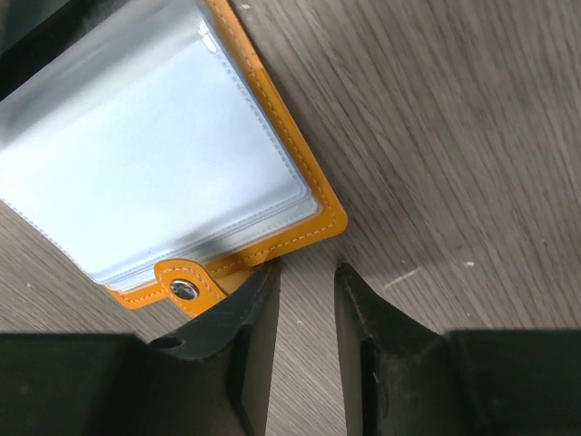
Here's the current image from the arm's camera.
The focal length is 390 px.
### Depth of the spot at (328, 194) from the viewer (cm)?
12.4 cm

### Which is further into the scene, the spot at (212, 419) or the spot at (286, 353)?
The spot at (286, 353)

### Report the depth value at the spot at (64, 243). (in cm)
14.2 cm

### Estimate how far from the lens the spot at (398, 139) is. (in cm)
11.9 cm

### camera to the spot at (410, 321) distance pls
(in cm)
8.6 cm

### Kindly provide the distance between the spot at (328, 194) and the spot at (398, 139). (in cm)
2.8 cm

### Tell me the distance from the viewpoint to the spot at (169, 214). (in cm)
13.0 cm

